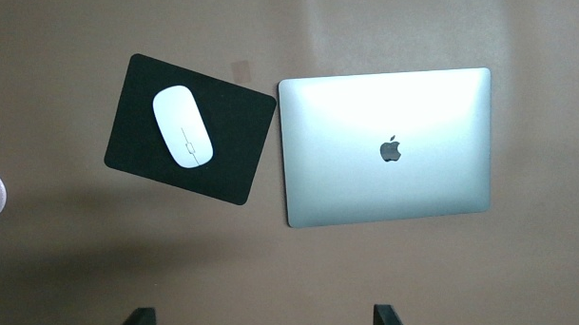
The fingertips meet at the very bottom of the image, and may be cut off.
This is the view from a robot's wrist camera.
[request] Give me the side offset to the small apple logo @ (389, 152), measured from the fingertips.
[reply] 15 cm right.
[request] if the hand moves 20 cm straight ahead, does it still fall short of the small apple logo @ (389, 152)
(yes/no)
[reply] Yes.
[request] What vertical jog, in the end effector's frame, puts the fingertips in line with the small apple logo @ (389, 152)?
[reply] 6 cm up.
